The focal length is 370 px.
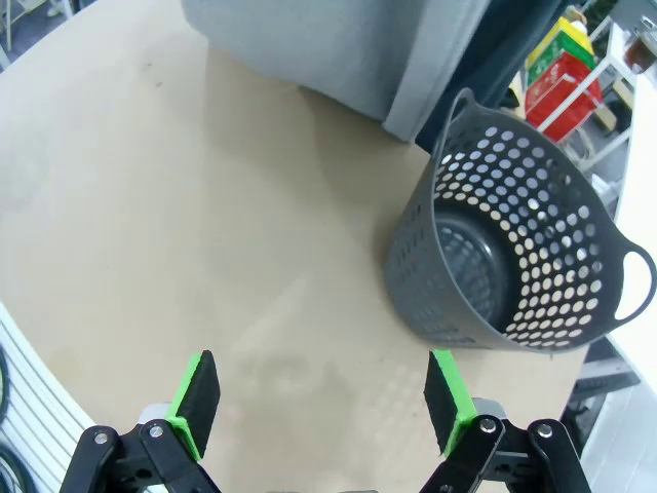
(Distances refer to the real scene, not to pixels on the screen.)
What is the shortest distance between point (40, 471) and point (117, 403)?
16.8cm

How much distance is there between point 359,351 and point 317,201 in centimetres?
20.2

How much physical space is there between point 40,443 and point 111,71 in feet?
1.91

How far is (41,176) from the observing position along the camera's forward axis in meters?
0.43

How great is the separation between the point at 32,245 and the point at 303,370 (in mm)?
407

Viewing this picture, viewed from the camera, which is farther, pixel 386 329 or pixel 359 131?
pixel 359 131

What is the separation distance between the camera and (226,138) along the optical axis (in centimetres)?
49.9

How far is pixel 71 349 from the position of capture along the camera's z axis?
0.37 m

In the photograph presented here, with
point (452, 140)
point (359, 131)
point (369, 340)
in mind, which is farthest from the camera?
point (359, 131)

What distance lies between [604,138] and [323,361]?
2.75 meters

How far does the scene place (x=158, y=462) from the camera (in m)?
0.07

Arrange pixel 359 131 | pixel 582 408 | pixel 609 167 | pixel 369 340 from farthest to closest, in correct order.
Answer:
pixel 609 167 → pixel 582 408 → pixel 359 131 → pixel 369 340

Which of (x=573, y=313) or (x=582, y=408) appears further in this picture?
(x=582, y=408)

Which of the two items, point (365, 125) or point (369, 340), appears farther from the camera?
point (365, 125)

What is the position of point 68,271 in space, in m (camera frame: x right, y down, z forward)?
(-0.336, 0.019, 0.401)

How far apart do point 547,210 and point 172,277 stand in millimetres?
468

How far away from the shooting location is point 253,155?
497mm

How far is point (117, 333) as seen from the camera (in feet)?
1.29

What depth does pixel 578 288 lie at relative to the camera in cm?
38.6

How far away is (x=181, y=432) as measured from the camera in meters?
0.09

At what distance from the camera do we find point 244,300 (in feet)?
1.43

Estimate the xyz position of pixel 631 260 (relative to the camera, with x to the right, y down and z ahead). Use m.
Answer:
(0.642, 0.007, 0.600)

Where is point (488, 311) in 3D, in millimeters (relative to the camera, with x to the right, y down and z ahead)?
(223, 76, 484)
